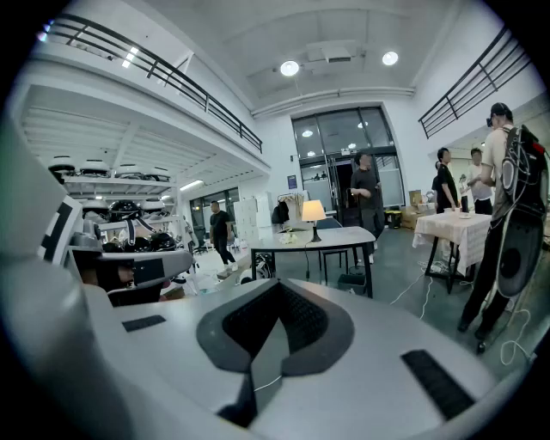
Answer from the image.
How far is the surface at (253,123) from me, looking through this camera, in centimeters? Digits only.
419.0
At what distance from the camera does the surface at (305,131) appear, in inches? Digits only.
167.8
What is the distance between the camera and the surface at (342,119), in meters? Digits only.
3.806
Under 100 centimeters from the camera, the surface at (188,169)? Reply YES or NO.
NO
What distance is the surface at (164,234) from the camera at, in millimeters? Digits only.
1406
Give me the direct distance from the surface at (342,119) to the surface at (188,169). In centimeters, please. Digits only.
544.2
